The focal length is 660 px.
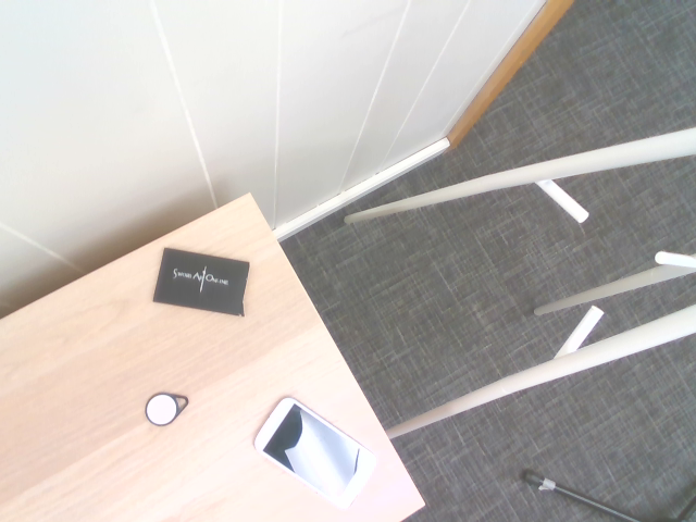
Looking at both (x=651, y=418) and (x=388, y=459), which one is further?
(x=651, y=418)

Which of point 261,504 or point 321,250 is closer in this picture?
point 261,504

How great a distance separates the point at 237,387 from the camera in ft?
2.404

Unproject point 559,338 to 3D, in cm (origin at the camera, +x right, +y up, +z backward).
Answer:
(47.7, -19.1, -150.4)

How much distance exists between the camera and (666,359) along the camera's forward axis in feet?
4.960

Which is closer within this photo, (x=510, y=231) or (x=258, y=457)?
(x=258, y=457)

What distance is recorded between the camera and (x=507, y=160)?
5.173 ft

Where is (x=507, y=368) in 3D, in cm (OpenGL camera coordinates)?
(35.3, -25.4, -147.9)

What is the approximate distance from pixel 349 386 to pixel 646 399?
3.327 ft

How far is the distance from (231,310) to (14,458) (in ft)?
0.876

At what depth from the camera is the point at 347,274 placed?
1.469 meters

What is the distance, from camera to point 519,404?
1459 mm

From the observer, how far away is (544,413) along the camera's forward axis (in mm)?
1462

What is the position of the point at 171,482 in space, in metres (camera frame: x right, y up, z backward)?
(-0.190, -0.243, -0.710)

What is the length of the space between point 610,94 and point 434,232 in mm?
577

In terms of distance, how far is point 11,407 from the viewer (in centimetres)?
69.9

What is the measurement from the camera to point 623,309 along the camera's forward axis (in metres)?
1.525

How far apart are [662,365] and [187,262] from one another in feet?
3.940

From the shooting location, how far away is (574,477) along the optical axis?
4.745 ft

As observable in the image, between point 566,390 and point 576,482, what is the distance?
19.4cm

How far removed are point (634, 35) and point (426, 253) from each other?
2.579 ft
